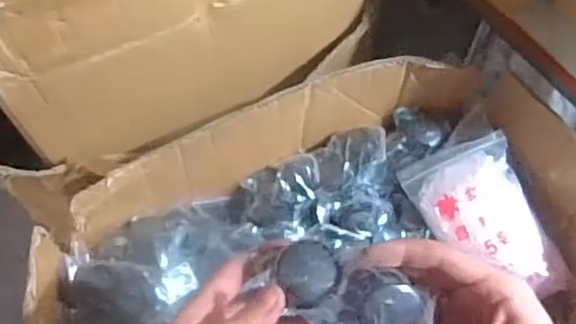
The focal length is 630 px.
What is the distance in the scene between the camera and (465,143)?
781 mm

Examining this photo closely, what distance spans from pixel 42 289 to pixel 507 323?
0.450m

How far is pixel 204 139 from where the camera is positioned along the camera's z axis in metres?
0.702

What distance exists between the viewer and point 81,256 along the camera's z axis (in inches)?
28.18

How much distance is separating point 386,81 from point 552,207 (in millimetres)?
253

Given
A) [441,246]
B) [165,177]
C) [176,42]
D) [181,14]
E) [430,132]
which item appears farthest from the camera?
[176,42]

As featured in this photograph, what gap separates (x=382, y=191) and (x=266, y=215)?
6.00 inches

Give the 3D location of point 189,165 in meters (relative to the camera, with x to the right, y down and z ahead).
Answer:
(-0.114, 0.003, 0.729)

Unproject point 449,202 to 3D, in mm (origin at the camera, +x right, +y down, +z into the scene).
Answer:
(192, 48, 749)

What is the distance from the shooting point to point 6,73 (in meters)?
0.585

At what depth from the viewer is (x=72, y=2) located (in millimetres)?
544

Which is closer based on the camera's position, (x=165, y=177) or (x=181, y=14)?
(x=181, y=14)

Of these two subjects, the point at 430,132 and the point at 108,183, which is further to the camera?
the point at 430,132

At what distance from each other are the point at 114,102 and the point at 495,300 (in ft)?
2.263

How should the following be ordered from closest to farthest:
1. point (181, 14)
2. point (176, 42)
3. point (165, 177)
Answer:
point (181, 14), point (165, 177), point (176, 42)

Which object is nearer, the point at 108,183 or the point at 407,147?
the point at 108,183

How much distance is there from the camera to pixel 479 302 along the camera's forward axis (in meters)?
0.397

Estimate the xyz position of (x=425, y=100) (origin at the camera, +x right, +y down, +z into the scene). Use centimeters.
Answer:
(17.4, -7.8, 79.2)

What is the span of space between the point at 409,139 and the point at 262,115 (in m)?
0.213

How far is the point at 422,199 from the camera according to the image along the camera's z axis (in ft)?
2.523

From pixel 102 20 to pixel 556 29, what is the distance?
50.0 cm

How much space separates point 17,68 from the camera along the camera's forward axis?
1.919 ft

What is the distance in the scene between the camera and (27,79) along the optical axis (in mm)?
603
